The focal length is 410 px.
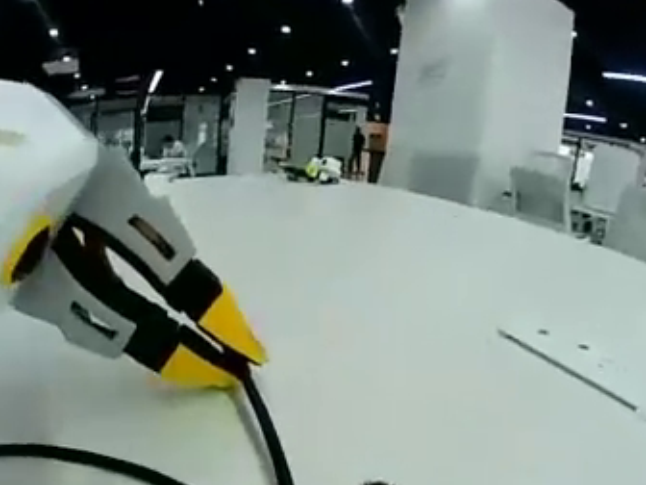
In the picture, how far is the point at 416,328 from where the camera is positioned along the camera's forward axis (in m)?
0.294

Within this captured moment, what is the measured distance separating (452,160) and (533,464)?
2.893 m

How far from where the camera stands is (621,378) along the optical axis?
215 mm

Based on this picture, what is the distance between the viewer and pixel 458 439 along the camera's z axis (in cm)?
16.7

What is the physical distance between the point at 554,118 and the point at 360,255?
3.233 meters

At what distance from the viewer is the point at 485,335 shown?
0.282 metres

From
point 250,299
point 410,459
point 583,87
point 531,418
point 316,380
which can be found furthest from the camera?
point 583,87

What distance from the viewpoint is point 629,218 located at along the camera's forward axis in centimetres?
77.3

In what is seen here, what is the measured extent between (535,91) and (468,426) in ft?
10.723

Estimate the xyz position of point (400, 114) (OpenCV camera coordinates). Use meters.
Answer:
(0.612, -1.114, 3.314)

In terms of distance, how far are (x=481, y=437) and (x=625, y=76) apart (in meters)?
5.616

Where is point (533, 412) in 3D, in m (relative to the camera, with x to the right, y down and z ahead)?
(0.114, 0.091, 0.185)

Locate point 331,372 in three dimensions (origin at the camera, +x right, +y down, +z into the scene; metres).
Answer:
(0.004, 0.076, 0.230)

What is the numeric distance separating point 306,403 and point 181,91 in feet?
25.928

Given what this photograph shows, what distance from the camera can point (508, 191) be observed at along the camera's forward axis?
8.912 feet

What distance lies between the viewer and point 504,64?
2535mm

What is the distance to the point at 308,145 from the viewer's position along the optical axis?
23.483ft

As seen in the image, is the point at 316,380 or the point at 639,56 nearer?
the point at 316,380

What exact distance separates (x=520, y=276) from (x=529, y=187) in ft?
6.873

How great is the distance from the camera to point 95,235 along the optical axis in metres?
0.170

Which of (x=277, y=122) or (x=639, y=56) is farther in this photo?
(x=277, y=122)

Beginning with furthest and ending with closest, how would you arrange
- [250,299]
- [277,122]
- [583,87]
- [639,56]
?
[277,122] → [583,87] → [639,56] → [250,299]

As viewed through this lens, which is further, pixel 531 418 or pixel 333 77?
pixel 333 77
